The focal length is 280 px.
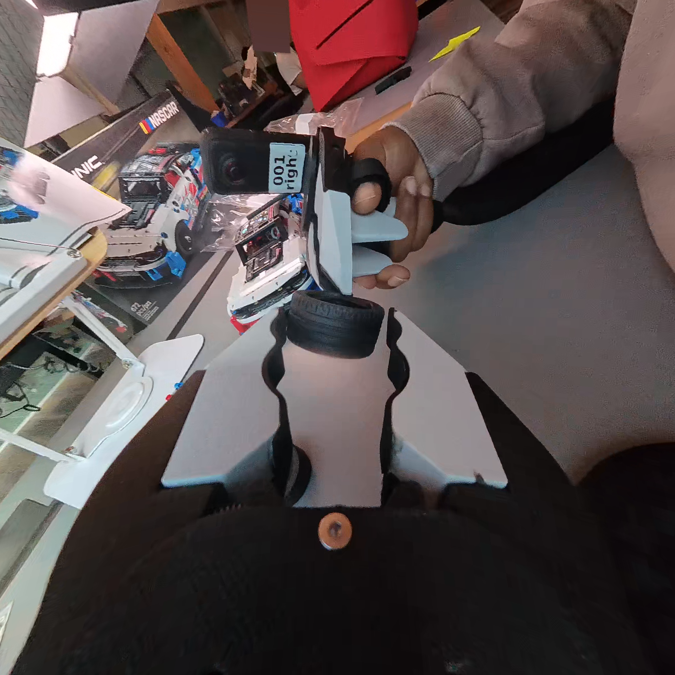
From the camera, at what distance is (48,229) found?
31.6 cm

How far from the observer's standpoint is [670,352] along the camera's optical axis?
144 mm

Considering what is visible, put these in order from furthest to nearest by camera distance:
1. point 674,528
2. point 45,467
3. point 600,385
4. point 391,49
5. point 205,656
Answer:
point 391,49 > point 45,467 > point 600,385 > point 674,528 > point 205,656

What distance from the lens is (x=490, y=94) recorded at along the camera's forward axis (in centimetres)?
21.5

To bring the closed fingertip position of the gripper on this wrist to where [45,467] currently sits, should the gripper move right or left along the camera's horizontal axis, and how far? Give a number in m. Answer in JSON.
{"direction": "left", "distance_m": 0.409}

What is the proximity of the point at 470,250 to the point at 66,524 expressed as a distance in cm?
48.6

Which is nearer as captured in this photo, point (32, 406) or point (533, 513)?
point (533, 513)

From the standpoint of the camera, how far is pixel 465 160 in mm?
234

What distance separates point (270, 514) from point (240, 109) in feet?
12.04

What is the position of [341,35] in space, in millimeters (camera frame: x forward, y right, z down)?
(719, 9, -767)

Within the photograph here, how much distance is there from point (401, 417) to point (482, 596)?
0.04 meters

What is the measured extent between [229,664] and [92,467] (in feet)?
1.35

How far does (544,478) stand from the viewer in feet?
0.20

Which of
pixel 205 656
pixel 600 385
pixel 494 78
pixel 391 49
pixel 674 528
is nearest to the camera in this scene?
pixel 205 656

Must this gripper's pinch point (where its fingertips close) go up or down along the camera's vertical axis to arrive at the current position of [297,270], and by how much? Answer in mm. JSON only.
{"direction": "up", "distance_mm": 56}

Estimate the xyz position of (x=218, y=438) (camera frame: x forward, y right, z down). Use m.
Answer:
(0.071, -0.030, 0.025)

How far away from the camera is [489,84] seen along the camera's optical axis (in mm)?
214

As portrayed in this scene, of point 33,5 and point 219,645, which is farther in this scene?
point 33,5

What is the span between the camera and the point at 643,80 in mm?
150

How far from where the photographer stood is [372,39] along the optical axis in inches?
28.19

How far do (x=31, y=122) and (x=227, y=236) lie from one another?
0.32 meters

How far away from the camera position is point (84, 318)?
36.1 centimetres

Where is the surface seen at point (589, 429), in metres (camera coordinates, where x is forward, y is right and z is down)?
(0.141, 0.125, 0.046)

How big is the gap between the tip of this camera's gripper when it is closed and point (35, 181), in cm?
47.6

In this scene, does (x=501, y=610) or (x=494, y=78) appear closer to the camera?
(x=501, y=610)

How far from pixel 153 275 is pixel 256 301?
0.37 m

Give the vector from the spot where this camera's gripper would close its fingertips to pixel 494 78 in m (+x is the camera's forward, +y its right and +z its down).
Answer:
(0.064, 0.120, -0.184)
